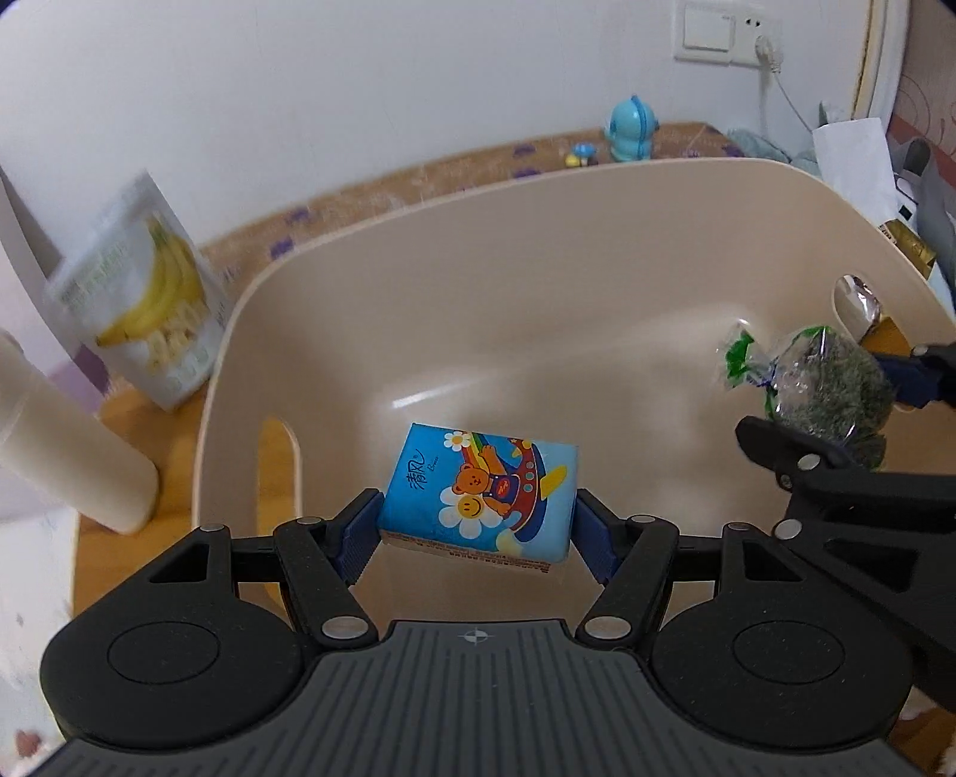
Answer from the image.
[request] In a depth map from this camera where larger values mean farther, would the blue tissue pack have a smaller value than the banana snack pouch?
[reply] yes
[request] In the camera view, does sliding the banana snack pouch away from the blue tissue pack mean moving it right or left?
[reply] left
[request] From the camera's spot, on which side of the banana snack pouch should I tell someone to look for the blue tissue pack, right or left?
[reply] right
